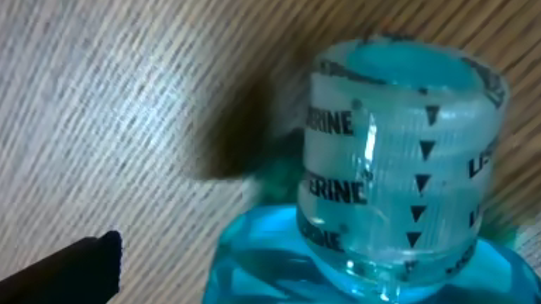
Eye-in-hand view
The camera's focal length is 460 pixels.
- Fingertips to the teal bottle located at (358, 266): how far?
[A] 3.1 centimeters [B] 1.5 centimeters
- [B]
